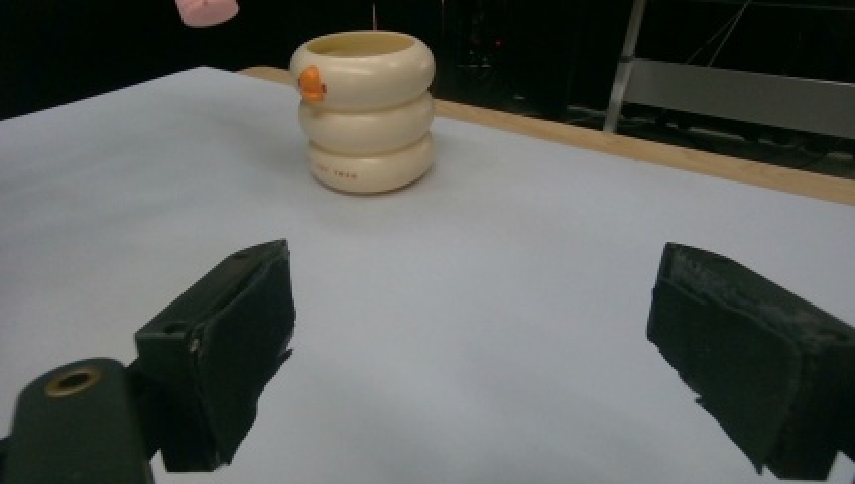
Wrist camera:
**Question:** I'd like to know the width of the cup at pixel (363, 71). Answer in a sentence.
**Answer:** For the cup at pixel (363, 71), the width is 3.7 inches.

